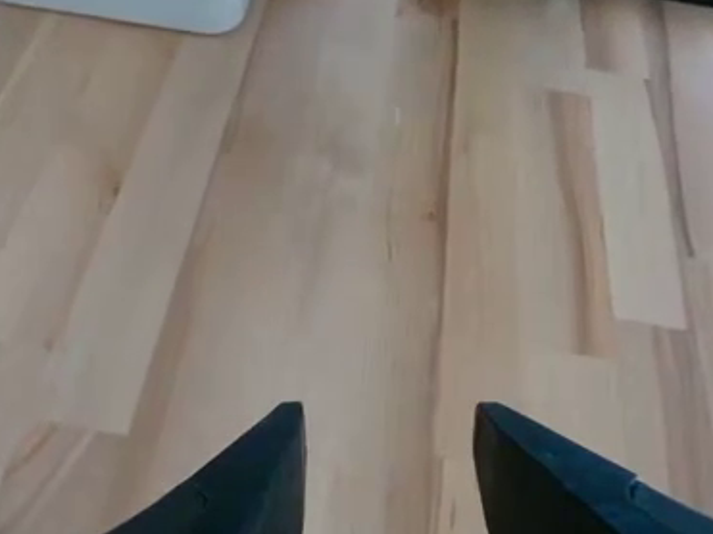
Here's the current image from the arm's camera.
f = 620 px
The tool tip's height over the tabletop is 6.7 in.
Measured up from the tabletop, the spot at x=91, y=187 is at 0.0 in.
